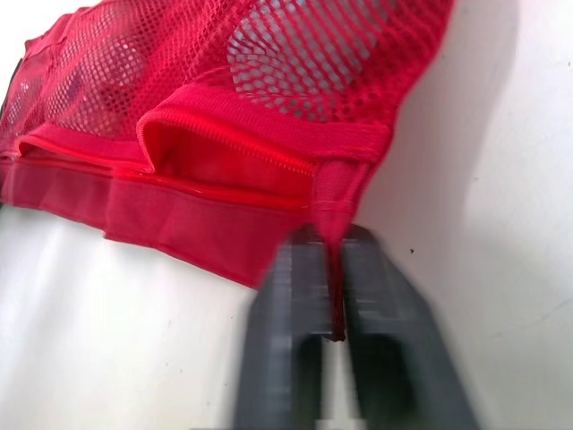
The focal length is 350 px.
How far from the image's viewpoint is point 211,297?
0.16 metres

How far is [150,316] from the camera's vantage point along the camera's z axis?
0.18m

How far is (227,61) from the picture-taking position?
133 millimetres

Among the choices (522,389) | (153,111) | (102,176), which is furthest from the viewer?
(102,176)

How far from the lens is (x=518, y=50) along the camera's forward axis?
111mm

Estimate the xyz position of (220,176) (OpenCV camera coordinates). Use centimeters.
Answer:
(-2.6, -1.6, 14.1)

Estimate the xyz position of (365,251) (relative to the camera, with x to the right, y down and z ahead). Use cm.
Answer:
(1.6, 0.7, 7.2)

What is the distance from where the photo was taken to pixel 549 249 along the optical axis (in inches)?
3.65

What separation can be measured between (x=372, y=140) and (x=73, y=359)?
22.0 cm

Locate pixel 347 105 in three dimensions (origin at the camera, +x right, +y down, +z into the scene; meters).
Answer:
(0.019, -0.033, 0.106)

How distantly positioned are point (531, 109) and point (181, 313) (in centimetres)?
15.9

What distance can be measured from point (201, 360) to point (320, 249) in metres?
0.10

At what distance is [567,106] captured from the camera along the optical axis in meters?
0.10

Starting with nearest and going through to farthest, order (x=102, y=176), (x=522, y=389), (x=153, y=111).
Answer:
(x=522, y=389) < (x=153, y=111) < (x=102, y=176)

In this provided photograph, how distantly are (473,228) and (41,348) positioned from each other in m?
0.27

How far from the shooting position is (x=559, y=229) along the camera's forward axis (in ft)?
0.30

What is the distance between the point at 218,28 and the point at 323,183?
0.324 ft

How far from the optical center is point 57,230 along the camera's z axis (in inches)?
10.22

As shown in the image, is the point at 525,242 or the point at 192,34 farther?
the point at 192,34

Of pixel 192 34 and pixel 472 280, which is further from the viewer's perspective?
pixel 192 34

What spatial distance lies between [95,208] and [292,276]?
168mm

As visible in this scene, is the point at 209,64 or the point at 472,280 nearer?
the point at 472,280

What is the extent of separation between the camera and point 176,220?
0.15 meters
